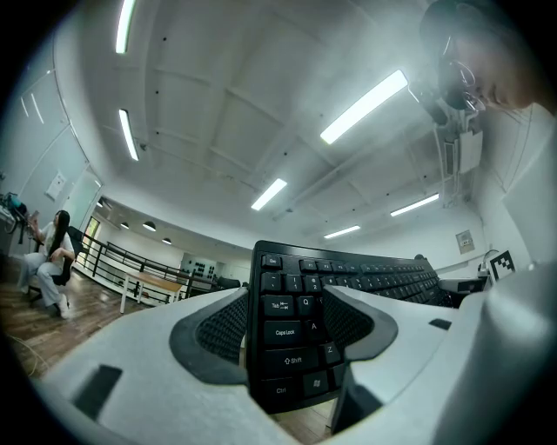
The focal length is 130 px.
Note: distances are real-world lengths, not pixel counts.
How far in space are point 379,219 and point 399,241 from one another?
0.98 meters

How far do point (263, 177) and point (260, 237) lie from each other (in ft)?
5.06

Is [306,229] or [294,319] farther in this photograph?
[306,229]

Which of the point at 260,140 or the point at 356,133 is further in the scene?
the point at 260,140

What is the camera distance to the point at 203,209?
9.955ft

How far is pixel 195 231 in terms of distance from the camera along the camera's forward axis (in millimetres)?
2797

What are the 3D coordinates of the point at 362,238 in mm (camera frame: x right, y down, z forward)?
(2868, 593, 4218)

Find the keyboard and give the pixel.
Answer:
[291, 330]

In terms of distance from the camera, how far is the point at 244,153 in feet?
8.55

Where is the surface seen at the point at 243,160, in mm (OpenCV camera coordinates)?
(-869, -1404, 2765)

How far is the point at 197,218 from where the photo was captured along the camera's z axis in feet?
9.54

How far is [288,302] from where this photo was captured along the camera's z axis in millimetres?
96

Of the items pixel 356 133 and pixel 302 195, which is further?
pixel 302 195

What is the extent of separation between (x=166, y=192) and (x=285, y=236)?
11.322ft

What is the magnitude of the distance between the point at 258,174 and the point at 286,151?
3.085 feet

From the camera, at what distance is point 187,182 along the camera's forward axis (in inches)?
120.79

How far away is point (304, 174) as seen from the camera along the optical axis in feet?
9.70

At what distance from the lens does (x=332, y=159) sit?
2.49 m
